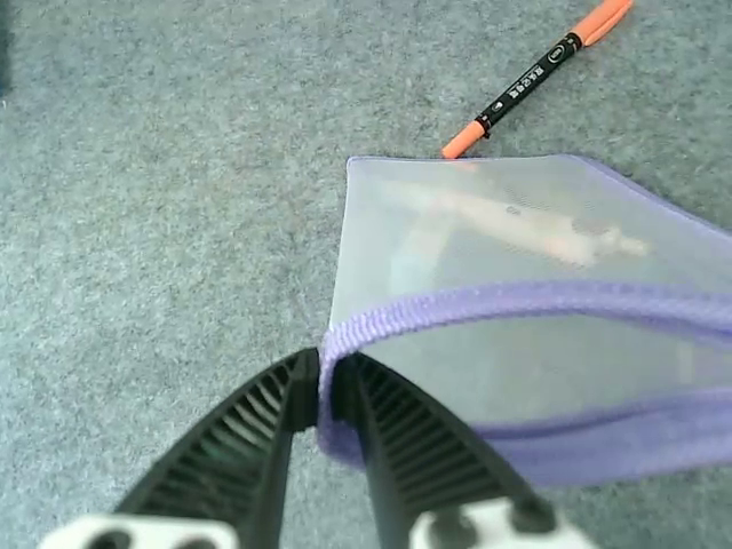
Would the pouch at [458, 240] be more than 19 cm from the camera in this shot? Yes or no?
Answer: yes
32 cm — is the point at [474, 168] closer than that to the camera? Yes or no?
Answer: yes
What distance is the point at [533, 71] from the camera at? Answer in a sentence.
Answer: I'd estimate 25.2 cm.
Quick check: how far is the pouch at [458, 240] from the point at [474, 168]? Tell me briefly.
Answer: roughly 3.7 cm
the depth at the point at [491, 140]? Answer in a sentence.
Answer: It's 26.0 cm away.
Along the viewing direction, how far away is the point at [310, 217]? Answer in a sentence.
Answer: The depth is 26.7 cm.
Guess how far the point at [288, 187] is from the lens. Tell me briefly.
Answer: About 26.9 cm from the camera.
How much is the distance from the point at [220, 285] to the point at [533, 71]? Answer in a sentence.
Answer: That's roughly 18.9 cm.
